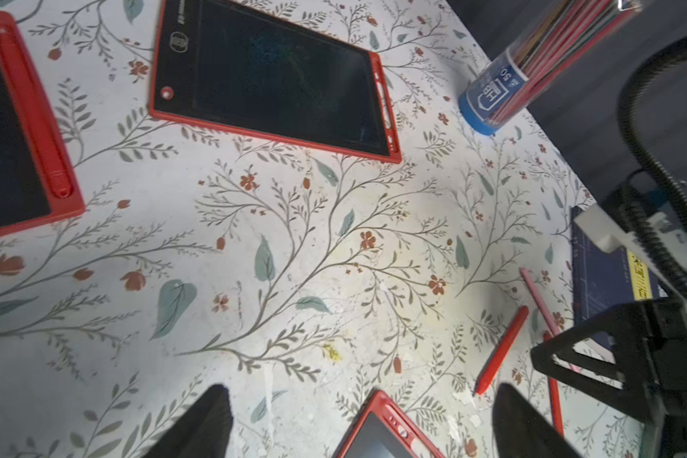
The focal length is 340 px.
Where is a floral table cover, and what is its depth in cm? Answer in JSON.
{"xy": [306, 277], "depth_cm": 25.0}
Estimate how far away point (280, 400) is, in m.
0.209
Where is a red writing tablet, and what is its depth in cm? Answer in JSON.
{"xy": [249, 74], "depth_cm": 29.9}
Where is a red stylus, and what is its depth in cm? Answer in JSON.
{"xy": [514, 328], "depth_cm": 32.6}
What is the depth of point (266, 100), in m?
0.296
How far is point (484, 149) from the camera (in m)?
0.438
